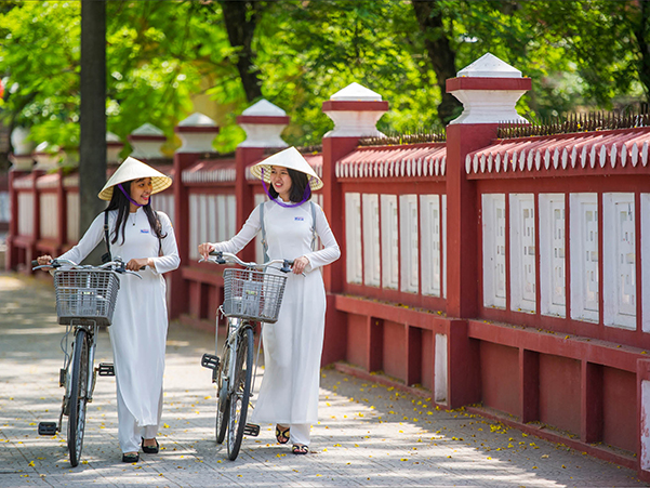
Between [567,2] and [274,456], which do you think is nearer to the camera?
[274,456]

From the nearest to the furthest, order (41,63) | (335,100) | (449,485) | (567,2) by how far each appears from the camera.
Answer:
(449,485) < (335,100) < (567,2) < (41,63)

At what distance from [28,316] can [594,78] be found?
8804 mm

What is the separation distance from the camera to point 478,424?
630 inches

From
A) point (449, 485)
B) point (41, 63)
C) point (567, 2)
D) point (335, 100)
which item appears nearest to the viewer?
point (449, 485)

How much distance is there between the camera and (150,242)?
14.2 metres

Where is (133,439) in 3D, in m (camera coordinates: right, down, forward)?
(-1.19, 1.21, 13.78)

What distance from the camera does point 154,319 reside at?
14.1m

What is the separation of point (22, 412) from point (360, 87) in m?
5.92

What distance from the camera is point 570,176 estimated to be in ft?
47.6

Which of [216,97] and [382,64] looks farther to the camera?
[216,97]

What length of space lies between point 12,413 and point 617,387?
5.73 m

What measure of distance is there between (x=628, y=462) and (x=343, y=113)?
9109 mm

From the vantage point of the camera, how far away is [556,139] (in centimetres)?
1513

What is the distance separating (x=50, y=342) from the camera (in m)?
26.5

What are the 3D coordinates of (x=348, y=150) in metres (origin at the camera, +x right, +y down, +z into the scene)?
(0.23, -0.91, 21.73)

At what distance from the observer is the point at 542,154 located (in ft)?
48.9

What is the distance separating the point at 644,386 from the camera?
12.3 m

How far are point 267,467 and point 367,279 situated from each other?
25.6 feet

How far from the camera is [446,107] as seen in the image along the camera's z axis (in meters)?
27.1

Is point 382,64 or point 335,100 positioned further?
point 382,64

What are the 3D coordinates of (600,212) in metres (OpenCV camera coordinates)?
(1.72, -0.20, 13.85)

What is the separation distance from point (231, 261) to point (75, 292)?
51.7 inches
